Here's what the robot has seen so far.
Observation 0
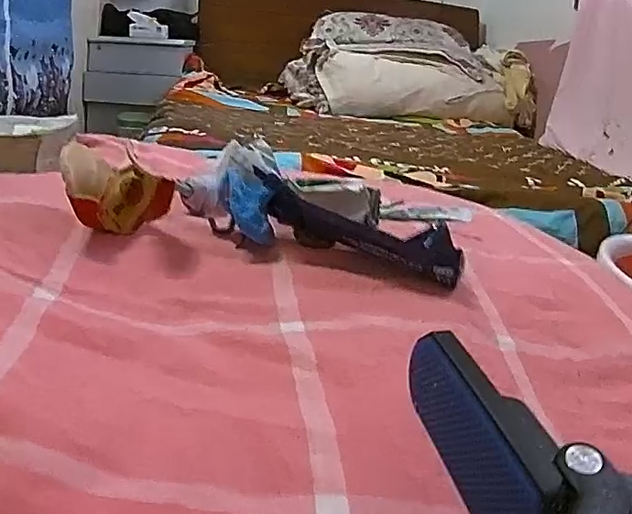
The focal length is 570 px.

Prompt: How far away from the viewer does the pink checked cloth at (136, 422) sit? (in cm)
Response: approx. 16.3 cm

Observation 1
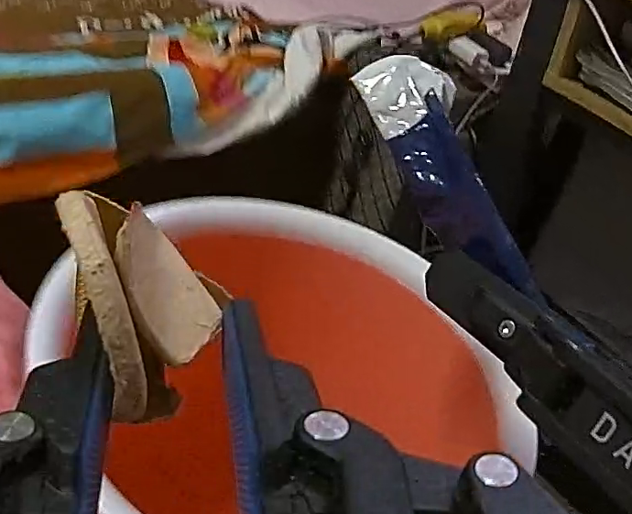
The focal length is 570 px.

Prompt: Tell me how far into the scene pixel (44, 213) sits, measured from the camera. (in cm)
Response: approx. 55.1 cm

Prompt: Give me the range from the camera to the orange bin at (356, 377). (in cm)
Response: approx. 40.6 cm

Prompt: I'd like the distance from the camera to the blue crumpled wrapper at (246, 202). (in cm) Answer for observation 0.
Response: approx. 29.5 cm

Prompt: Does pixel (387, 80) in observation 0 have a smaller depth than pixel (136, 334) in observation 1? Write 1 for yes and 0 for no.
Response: 0

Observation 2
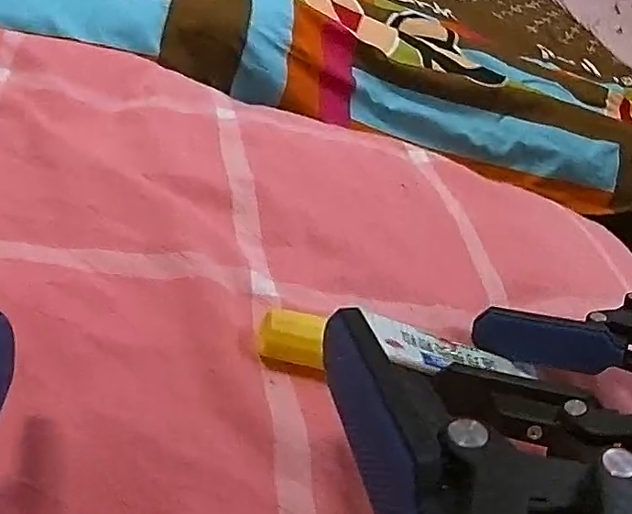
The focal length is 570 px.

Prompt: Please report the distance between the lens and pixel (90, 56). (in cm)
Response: approx. 23.9 cm

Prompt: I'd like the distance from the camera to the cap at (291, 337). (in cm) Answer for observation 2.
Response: approx. 15.7 cm

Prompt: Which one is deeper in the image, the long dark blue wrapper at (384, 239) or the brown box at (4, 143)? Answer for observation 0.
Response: the brown box

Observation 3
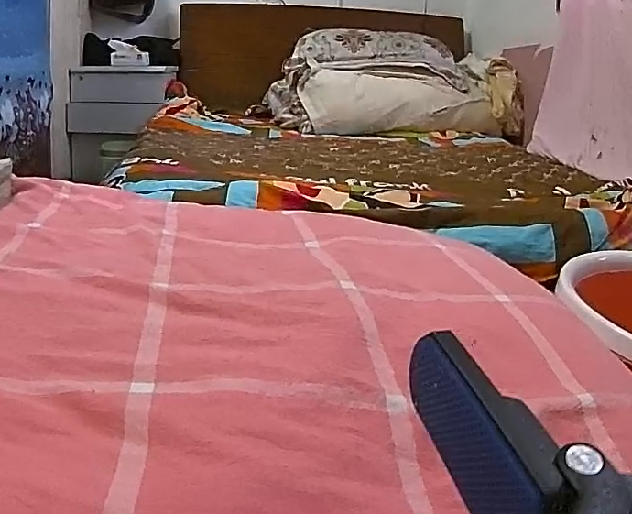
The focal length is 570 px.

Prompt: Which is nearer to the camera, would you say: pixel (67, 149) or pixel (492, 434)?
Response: pixel (492, 434)

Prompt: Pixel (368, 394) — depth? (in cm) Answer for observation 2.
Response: approx. 9.8 cm

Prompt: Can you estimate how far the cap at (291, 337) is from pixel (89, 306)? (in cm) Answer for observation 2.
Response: approx. 5.7 cm

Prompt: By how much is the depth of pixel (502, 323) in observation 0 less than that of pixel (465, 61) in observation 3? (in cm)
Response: 216.5 cm

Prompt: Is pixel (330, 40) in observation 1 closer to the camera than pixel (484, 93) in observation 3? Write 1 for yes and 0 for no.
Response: 1

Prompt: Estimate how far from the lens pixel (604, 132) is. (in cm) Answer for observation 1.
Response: approx. 58.1 cm

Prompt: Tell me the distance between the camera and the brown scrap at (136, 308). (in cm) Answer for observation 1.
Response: approx. 10.3 cm

